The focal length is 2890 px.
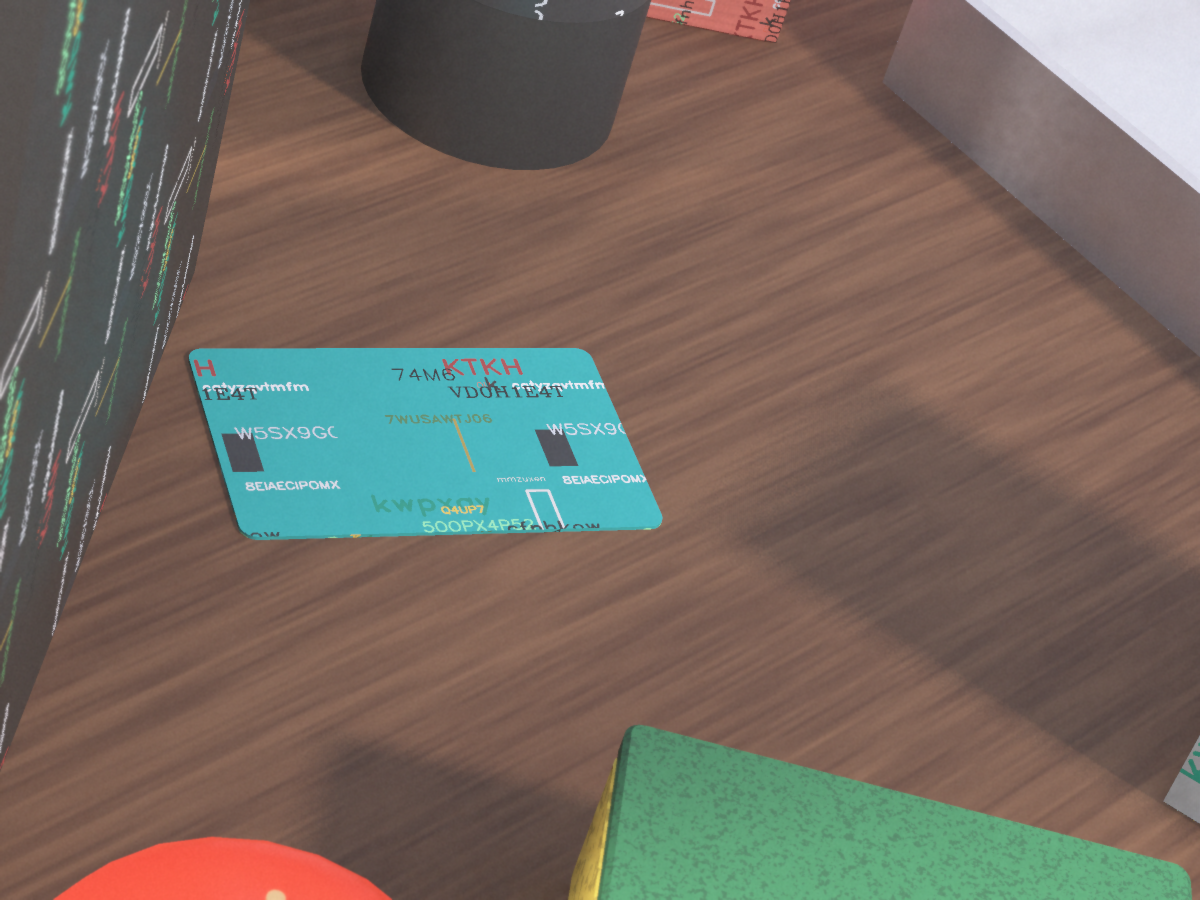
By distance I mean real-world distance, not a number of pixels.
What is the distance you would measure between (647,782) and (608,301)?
0.181 metres

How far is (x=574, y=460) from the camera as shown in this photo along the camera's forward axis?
57.7 centimetres

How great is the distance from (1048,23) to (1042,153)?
0.071 m

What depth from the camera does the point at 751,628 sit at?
55.4 centimetres

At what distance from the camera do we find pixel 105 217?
0.417m

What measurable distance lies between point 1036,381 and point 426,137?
14.6cm

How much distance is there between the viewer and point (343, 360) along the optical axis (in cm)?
58.3

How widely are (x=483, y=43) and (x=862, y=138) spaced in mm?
113

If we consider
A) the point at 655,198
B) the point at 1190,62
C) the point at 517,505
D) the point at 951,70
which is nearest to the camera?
the point at 517,505

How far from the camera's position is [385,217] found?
624 mm

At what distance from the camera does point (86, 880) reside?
1.307ft

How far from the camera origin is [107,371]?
1.563 feet

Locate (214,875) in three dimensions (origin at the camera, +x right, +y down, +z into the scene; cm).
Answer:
(-5.2, 5.8, 39.1)

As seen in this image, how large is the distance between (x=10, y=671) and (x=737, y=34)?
32.2cm

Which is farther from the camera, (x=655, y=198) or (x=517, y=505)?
(x=655, y=198)

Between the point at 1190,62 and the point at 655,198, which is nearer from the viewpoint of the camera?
the point at 655,198

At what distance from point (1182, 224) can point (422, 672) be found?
0.230 m

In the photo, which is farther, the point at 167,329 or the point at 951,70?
the point at 951,70

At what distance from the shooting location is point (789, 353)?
2.047 feet

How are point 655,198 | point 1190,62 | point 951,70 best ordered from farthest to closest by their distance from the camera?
1. point 1190,62
2. point 951,70
3. point 655,198

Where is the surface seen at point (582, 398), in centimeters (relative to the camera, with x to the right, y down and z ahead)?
(-0.4, -1.1, 59.3)

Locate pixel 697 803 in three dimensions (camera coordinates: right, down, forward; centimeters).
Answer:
(1.6, 5.6, 46.2)

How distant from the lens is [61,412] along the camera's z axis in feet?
1.404
